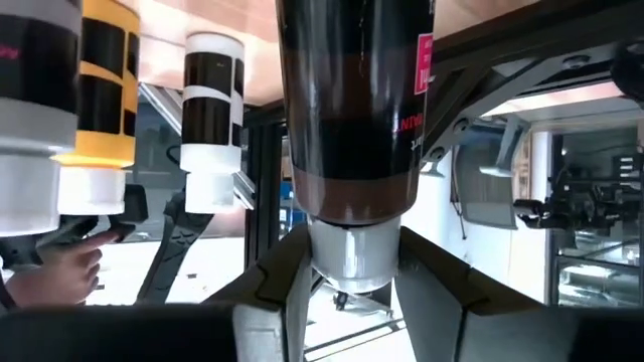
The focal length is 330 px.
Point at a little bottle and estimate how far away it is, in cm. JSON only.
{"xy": [353, 131], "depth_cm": 7.4}
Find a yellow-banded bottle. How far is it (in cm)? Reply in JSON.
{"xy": [109, 91], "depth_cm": 14.8}
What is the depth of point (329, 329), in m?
3.381
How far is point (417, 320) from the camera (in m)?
0.081
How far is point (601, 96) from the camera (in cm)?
26.3
